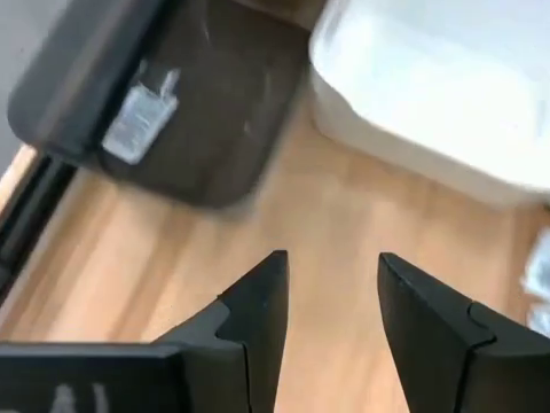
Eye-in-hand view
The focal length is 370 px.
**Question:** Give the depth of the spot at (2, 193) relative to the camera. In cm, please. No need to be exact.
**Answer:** It's 27 cm away.

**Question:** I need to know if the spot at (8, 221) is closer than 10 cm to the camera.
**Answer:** No.

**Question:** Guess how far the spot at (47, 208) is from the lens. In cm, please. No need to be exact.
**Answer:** 27 cm, roughly.

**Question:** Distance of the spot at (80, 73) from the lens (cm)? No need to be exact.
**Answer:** 24 cm or so.

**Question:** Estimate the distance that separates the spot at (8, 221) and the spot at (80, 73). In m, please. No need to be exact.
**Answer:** ~0.11 m

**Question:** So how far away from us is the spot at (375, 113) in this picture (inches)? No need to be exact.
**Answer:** Somewhere near 9 in.

